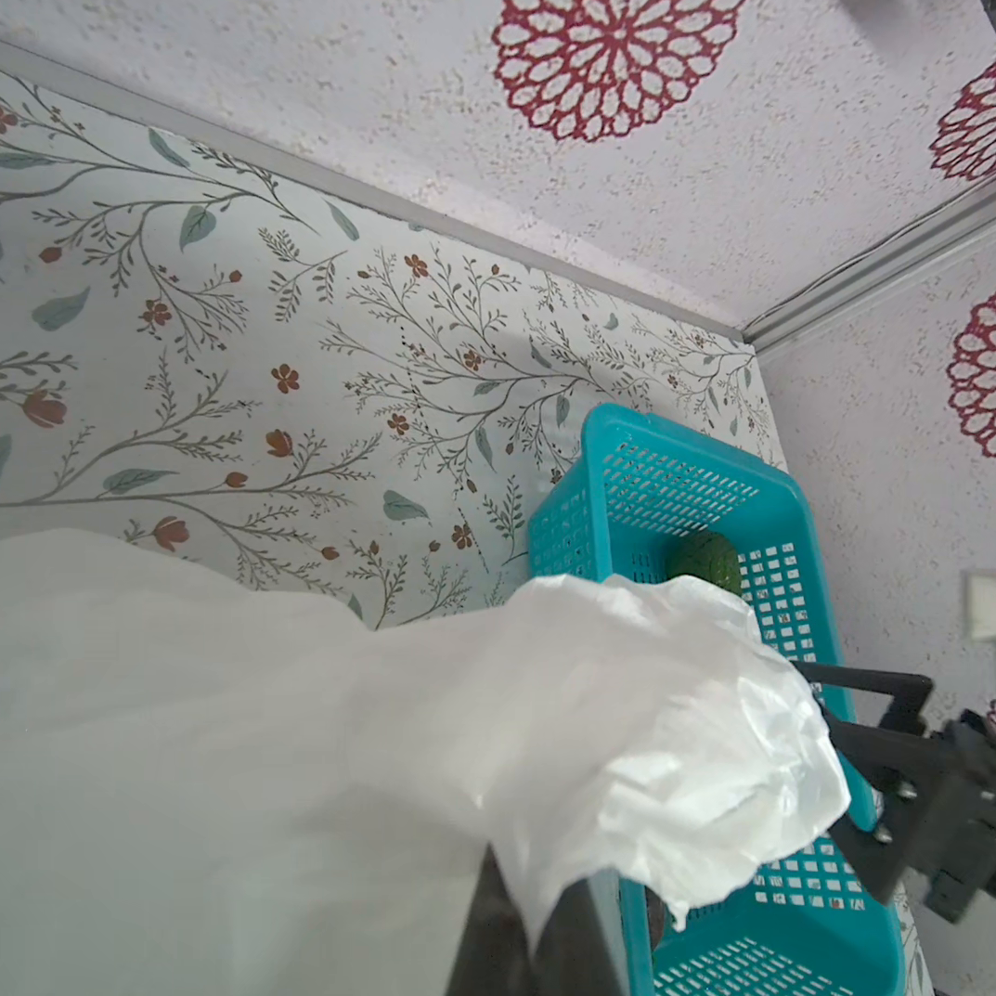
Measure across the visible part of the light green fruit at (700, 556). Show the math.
True span ≈ 6.1 cm
Opposite edges: (671, 549), (739, 567)
Span in the image = √((739 − 671)² + (567 − 549)²) = 70 px
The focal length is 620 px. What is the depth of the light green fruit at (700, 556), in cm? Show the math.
Depth = focal length × true span ÷ span in the image = 620 × 6.1 ÷ 70 = 54.0 cm
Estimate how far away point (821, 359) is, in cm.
80.5
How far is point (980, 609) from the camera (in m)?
0.271
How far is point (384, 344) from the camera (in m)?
0.415
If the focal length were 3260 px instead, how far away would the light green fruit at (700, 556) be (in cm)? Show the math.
Depth = focal length × true span ÷ span in the image = 3260 × 6.1 ÷ 70 = 284.1 cm
